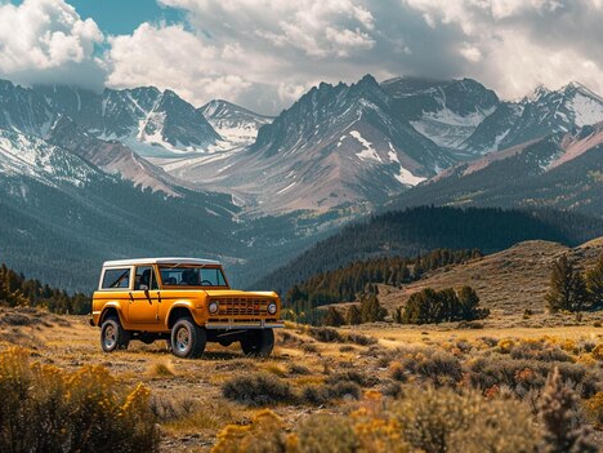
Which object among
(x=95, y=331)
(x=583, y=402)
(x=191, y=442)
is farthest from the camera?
(x=95, y=331)

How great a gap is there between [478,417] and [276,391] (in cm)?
988

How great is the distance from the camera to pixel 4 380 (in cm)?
847

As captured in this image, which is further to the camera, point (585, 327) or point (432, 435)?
point (585, 327)

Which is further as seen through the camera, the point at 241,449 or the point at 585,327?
the point at 585,327

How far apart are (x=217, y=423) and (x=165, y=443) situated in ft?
5.77

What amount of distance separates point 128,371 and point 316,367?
6389 millimetres

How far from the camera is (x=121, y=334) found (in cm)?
2487

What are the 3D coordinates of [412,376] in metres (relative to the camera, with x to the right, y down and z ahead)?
(3.24, 4.35, 20.20)

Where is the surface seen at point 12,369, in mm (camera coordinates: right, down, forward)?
(-3637, 1799, 8636)

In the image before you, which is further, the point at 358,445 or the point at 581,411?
the point at 581,411

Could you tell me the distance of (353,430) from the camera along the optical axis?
18.4 ft

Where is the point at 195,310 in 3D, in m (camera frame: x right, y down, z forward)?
(-3.38, 2.66, 21.91)

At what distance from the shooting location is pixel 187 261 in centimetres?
2444

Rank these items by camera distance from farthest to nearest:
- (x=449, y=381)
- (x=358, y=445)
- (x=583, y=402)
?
(x=449, y=381), (x=583, y=402), (x=358, y=445)

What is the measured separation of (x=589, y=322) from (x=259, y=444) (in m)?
67.4

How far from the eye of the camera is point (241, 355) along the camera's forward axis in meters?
24.2

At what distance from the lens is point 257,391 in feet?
49.5

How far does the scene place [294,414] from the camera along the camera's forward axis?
1345cm

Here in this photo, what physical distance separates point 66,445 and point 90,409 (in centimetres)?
63

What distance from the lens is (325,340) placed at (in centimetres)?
3828

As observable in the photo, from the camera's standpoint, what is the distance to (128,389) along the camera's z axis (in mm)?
10398

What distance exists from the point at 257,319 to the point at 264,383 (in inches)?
298
